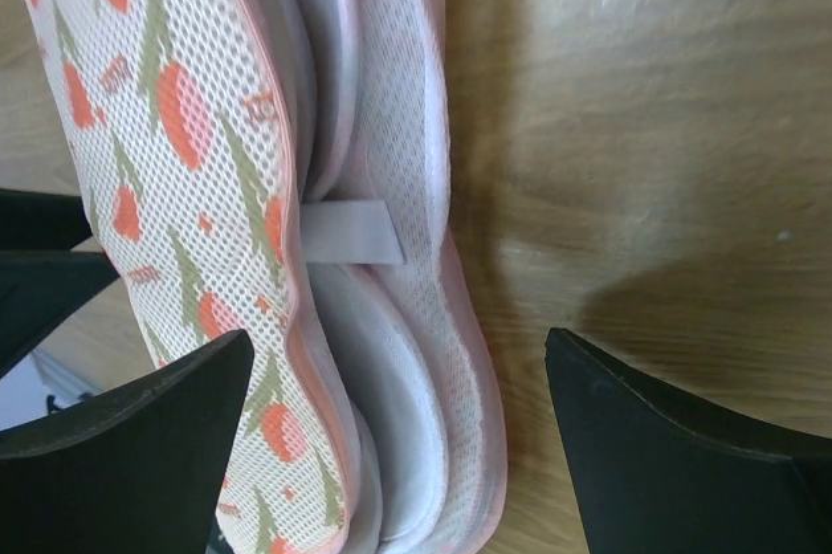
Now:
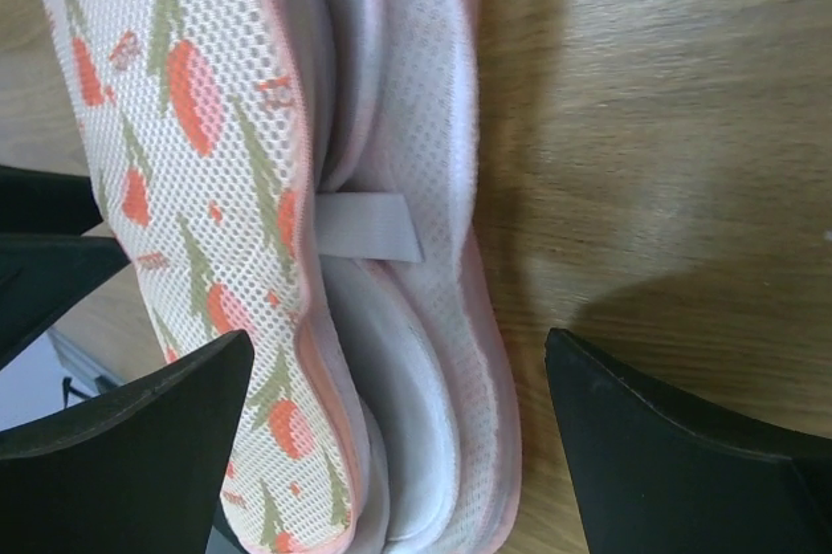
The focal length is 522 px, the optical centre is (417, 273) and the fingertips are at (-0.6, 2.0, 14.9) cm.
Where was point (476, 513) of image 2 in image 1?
[465, 505]
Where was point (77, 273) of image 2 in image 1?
[69, 287]
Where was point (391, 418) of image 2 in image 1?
[380, 416]
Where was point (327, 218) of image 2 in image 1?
[312, 226]
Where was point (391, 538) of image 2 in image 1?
[385, 538]
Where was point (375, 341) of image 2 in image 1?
[361, 341]
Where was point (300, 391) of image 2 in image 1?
[291, 393]
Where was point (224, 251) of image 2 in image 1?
[214, 260]
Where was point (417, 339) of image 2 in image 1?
[402, 338]
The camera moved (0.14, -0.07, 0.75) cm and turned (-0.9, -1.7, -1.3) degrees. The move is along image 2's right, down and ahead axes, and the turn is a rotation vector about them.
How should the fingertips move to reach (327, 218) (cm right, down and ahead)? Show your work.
Match in image 1: (312, 226)
Lens distortion: small
Corrected for the turn = (312, 226) rotated by (0.9, 1.7, 1.3) degrees = (329, 216)
Parallax in x = 329 − 327 = 2 px, too small to triangulate
Estimated depth ≈ 15.5 cm
Right of the camera = (x − centre x) × depth ÷ focal length = (327 − 417) × 15.5 ÷ 522 = -2.7 cm
Down from the camera = (y − centre y) × depth ÷ focal length = (218 − 273) × 15.5 ÷ 522 = -1.6 cm
Offset = (right, down, depth) − fingertips = (-2.7, -1.6, 15.5) − (-0.6, 2.0, 14.9) = (-2.1, -3.6, 0.6) cm
Would the fingertips close on that exact spot? no
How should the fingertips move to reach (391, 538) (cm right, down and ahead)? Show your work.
Match in image 1: (385, 538)
Lens distortion: small, but there's too little parallax to triangulate reliably
Estimated depth ≈ 19.9 cm
Right of the camera = (x − centre x) × depth ÷ focal length = (391 − 417) × 19.9 ÷ 522 = -1.0 cm
Down from the camera = (y − centre y) × depth ÷ focal length = (538 − 273) × 19.9 ÷ 522 = 10.1 cm
Offset = (right, down, depth) − fingertips = (-1.0, 10.1, 19.9) − (-0.6, 2.0, 14.9) = (-0.4, 8.1, 5.0) cm
Would the fingertips close on that exact spot? no
